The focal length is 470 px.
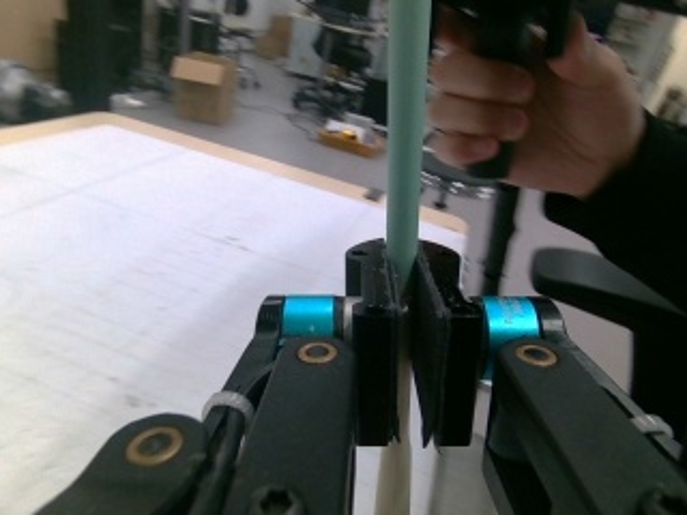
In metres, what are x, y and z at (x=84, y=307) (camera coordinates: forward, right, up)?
(0.307, -0.169, -0.033)

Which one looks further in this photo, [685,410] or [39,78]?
[39,78]

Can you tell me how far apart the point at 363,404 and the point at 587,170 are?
8.54 inches

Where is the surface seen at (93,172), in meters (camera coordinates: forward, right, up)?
(0.491, -0.262, 0.089)

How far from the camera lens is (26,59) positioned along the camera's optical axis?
8.657ft

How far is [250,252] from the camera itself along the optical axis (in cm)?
41.4

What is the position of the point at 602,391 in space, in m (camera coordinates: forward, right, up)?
(0.063, 0.036, -0.018)

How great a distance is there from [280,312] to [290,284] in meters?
0.298

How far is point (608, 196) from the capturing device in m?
0.251

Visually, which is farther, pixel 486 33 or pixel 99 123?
pixel 99 123

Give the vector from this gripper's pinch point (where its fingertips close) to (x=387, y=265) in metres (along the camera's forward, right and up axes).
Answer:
(-0.017, -0.003, 0.006)

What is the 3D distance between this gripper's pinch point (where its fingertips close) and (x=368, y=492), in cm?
16.2

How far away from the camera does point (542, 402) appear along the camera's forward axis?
61mm

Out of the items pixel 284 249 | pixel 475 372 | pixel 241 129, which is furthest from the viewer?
pixel 241 129

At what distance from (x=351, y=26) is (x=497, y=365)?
3.971 m

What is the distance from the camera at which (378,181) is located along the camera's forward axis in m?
2.516

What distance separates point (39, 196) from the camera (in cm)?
42.4

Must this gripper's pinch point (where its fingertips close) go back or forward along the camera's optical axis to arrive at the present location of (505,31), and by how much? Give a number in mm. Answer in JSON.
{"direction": "forward", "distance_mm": 85}

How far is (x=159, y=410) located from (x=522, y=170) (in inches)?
9.18

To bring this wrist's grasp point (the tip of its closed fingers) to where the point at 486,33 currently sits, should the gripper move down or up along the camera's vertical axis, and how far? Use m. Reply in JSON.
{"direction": "up", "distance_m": 0.105}

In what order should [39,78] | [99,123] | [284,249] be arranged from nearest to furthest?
[284,249] → [99,123] → [39,78]

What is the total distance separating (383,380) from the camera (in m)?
0.080

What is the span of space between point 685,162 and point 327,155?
258.2 cm

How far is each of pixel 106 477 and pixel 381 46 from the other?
4000 mm

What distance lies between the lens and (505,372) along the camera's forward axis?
7.0 cm

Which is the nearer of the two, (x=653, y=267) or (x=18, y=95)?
(x=653, y=267)

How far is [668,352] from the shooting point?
15.01 inches
